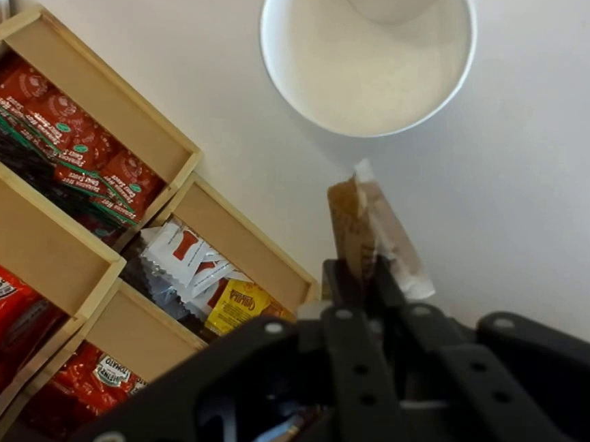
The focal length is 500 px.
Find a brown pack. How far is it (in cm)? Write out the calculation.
Position in the image: (353, 231)
Edges: (339, 259), (402, 225)
Apparent span = √((402 − 339)² + (259 − 225)²) = 72 px
Actual span ≈ 2.3 cm
Depth = focal length × actual span / apparent span = 500 × 2.3 / 72 = 16.0 cm
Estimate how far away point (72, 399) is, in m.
0.35
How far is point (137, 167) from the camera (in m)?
0.39
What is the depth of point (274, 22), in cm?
22.0
